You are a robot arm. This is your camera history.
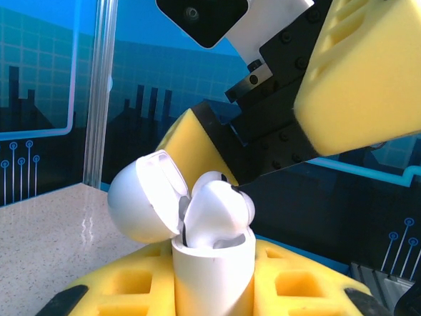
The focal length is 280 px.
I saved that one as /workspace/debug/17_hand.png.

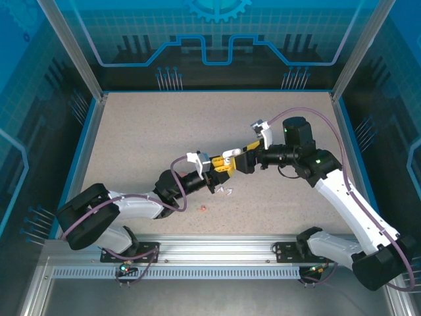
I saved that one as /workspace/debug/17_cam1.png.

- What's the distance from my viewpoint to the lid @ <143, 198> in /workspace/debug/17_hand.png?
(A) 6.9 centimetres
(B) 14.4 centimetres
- (A)
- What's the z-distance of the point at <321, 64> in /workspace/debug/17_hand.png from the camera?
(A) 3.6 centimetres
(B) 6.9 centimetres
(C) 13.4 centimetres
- (B)
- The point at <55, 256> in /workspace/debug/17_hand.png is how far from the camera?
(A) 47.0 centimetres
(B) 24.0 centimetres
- (A)
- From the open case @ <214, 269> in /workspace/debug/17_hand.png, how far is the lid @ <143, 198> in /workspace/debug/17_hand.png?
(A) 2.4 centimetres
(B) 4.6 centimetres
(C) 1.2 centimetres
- (A)
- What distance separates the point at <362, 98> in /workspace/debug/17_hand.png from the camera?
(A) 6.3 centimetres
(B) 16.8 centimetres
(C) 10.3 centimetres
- (A)
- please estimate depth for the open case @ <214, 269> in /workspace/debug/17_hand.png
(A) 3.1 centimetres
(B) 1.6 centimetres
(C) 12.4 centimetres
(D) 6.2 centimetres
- (D)
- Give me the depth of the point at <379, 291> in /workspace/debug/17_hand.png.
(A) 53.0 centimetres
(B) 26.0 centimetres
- (A)
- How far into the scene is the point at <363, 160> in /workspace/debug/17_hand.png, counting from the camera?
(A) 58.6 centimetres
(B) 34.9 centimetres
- (A)
